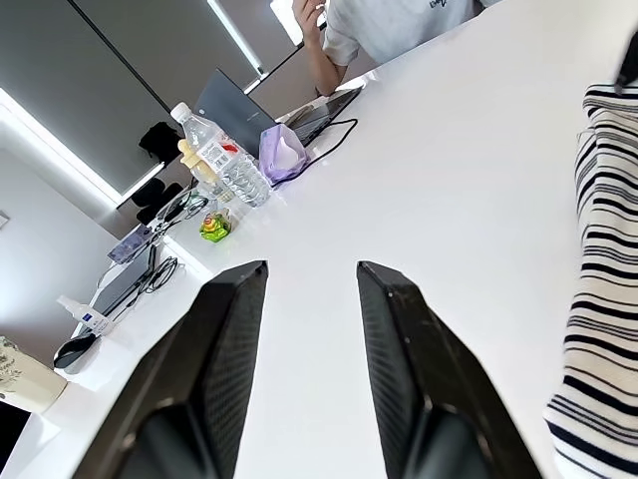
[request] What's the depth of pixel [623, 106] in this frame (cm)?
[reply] 21.7 cm
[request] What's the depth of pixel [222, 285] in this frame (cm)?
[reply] 7.5 cm
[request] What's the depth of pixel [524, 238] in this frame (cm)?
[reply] 19.8 cm
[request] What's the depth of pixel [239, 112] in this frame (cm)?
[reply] 73.0 cm
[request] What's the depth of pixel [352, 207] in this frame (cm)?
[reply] 38.6 cm
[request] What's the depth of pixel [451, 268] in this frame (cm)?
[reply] 21.7 cm
